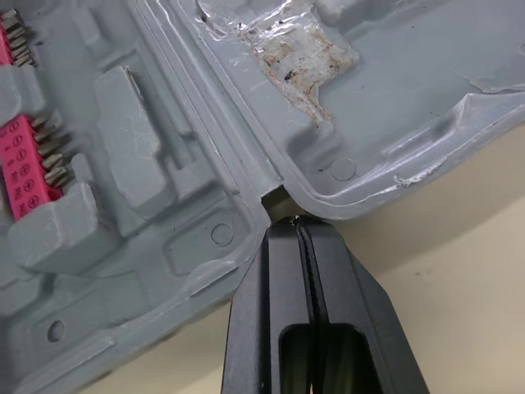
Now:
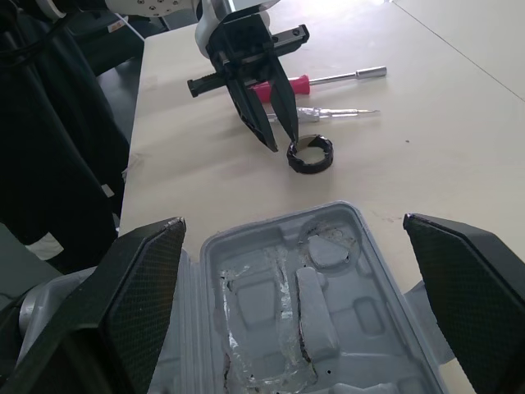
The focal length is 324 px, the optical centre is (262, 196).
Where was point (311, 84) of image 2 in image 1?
out of view
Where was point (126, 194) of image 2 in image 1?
out of view
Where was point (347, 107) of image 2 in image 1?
out of view
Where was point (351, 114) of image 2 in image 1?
out of view
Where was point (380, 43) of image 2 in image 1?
out of view
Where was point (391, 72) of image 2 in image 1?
out of view
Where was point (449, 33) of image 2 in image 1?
out of view
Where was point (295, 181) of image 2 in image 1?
out of view
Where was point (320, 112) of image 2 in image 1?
out of view
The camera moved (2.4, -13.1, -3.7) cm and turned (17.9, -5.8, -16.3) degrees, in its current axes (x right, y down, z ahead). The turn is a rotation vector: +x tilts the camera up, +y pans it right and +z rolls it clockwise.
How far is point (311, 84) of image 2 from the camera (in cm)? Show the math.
In image 1: out of view, so can't triangulate
Depth ≈ 37.8 cm
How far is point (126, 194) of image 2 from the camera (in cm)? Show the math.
In image 1: out of view, so can't triangulate
Depth ≈ 33.0 cm
